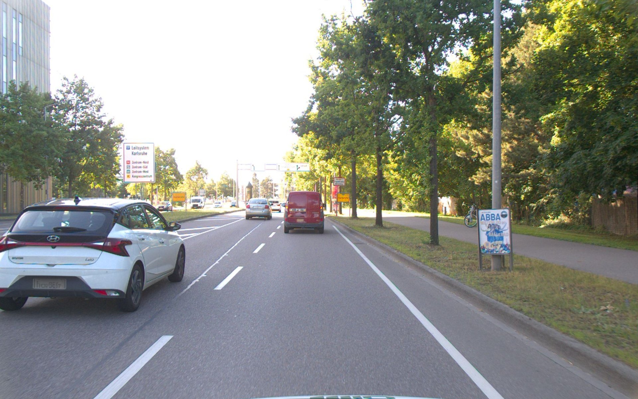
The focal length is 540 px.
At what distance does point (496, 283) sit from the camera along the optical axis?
870 centimetres

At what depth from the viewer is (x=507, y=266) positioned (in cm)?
1106

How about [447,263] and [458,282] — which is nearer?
[458,282]

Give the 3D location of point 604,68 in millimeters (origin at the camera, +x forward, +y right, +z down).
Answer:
(14886, 7775, -3359)

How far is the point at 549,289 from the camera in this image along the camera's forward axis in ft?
26.8

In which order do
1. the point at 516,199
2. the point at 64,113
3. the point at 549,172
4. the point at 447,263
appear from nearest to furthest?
the point at 447,263, the point at 549,172, the point at 516,199, the point at 64,113

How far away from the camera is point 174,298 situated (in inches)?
315

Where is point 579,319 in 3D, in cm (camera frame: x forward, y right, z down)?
(616, 293, 135)

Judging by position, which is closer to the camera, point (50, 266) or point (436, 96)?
point (50, 266)

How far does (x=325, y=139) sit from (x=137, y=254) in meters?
31.5

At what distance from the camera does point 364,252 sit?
587 inches

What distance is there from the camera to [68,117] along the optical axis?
5452 cm

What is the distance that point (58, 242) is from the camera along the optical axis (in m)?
5.90

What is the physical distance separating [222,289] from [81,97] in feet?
164

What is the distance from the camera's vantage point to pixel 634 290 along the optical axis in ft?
26.6

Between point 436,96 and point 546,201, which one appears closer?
point 436,96

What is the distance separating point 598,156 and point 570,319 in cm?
1095

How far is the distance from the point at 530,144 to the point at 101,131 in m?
42.7

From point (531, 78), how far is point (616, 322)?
9.73 meters

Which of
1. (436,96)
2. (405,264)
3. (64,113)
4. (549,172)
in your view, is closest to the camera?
(405,264)

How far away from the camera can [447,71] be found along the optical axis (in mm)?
15751

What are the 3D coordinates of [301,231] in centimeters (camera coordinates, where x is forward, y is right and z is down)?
(2383, -99, 151)

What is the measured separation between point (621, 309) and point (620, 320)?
91 cm
